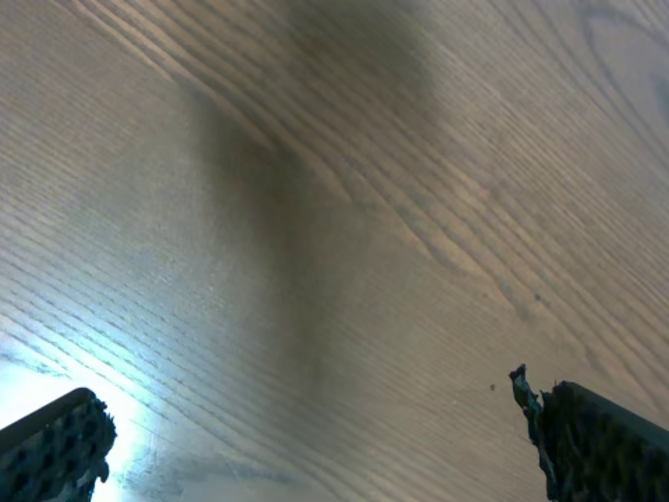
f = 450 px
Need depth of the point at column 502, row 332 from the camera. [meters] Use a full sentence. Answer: Relative to the camera, the point at column 502, row 332 sits at a depth of 0.357 meters.
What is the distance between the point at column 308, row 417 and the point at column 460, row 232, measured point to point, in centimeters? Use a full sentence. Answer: The segment joining the point at column 308, row 417 and the point at column 460, row 232 has a length of 17.4 centimeters.
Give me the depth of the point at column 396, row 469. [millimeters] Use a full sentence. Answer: The point at column 396, row 469 appears at a camera distance of 330 millimeters.
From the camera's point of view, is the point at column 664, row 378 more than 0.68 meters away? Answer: No.
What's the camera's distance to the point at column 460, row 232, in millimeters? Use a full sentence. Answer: Looking through the camera, the point at column 460, row 232 is about 345 millimeters away.
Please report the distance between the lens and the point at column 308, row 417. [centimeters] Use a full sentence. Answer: From the viewpoint of this photo, the point at column 308, row 417 is 30.8 centimeters away.
